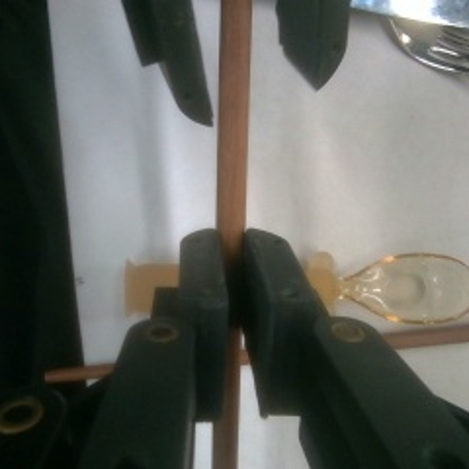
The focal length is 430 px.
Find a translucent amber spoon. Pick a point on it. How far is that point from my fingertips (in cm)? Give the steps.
Where the fingertips would meet: pixel (226, 259), depth ≈ 11.2 cm
Translucent amber spoon: pixel (417, 288), depth ≈ 17.1 cm
Ahead = object depth - fingertip depth = 17.1 - 11.2 = 5.9 cm
Right of the fingertips ≈ 8.2 cm
Down from the fingertips ≈ 1.5 cm
Straight-line distance = √(ahead² + right² + down²) = √(5.9² + 8.2² + 1.5²) = 10.2 cm
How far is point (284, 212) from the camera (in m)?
0.170
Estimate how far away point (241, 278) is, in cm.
9.1
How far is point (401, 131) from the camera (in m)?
0.174
